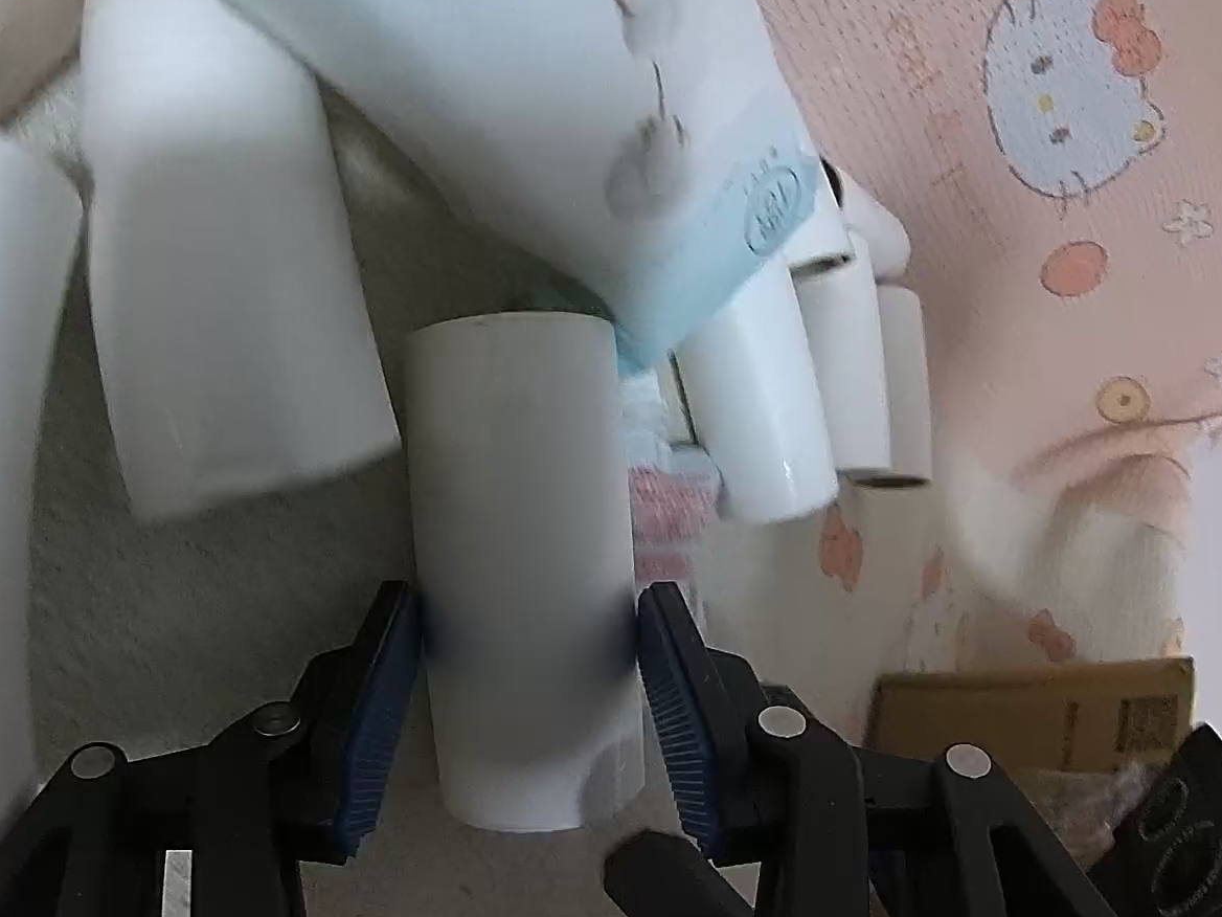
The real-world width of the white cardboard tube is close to 41 mm.
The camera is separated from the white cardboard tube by 109 mm.
